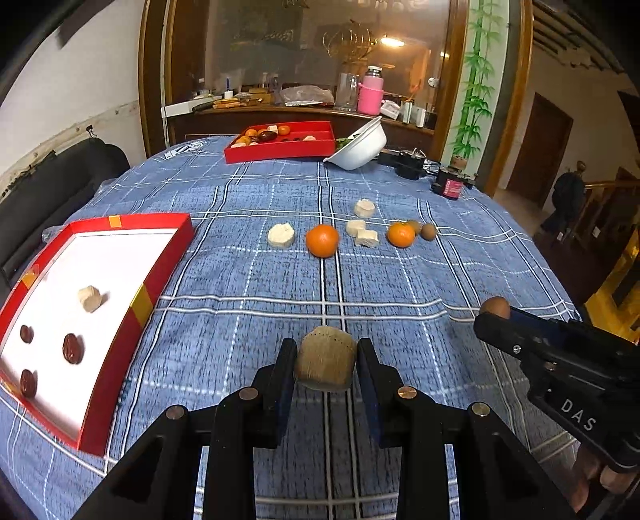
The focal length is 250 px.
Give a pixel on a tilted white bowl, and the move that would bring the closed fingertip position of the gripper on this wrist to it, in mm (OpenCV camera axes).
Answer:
[359, 146], offset (67, -273, 246)

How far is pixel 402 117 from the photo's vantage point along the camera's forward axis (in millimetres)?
646

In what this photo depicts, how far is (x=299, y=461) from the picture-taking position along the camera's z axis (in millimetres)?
117

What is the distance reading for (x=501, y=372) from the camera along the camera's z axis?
0.164 meters

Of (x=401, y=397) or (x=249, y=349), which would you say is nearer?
(x=401, y=397)

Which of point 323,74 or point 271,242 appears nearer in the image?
point 271,242

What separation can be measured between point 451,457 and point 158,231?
0.365m

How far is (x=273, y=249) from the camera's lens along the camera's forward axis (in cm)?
25.5

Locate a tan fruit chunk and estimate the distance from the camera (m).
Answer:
(324, 358), 0.101 m

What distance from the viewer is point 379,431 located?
64mm

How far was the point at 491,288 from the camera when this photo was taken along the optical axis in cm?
23.9

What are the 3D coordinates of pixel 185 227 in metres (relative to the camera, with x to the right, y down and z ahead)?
(-0.149, -0.062, 0.237)

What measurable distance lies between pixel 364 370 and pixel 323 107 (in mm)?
919

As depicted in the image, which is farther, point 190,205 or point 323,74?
point 323,74

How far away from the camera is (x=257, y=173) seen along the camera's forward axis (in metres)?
0.403

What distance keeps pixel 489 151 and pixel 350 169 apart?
70.8 cm

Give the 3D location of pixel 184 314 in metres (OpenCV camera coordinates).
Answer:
(-0.115, 0.026, 0.184)

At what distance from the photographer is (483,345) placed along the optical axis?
185 mm

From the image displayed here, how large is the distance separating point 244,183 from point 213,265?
0.672ft
